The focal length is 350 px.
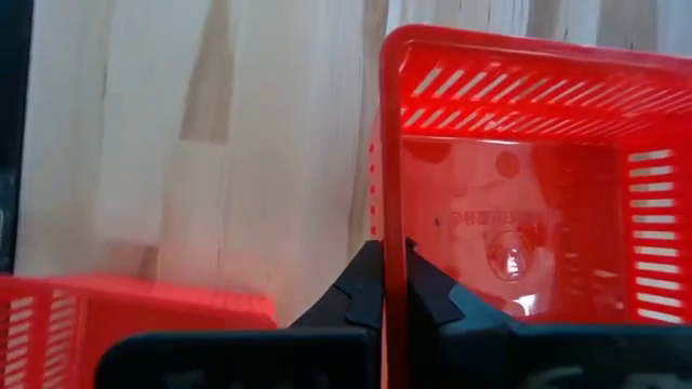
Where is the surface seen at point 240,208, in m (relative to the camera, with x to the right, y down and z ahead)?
(-0.071, 0.009, 0.222)

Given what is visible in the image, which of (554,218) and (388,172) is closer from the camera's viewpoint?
(388,172)

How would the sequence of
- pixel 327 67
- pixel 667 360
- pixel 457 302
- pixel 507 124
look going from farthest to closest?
pixel 327 67
pixel 507 124
pixel 457 302
pixel 667 360

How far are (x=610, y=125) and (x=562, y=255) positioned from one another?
0.218ft

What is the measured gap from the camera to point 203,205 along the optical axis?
222 mm

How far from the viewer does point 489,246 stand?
0.569 feet

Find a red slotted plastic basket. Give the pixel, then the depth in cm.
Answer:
(519, 205), 17.7 cm

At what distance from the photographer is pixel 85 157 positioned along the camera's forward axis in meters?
0.22

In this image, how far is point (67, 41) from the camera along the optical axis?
0.22m

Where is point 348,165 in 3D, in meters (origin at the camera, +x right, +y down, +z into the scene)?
(-0.002, -0.018, 0.221)

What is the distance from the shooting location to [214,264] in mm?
222

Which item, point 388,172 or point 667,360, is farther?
point 388,172

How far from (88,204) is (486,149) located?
24.3 centimetres

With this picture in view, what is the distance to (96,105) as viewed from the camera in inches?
8.74

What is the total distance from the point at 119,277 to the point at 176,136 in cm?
9.7

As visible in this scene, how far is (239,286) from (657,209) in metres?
0.23

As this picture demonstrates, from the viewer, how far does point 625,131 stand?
0.533 ft

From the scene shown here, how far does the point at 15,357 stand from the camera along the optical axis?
18.4 centimetres
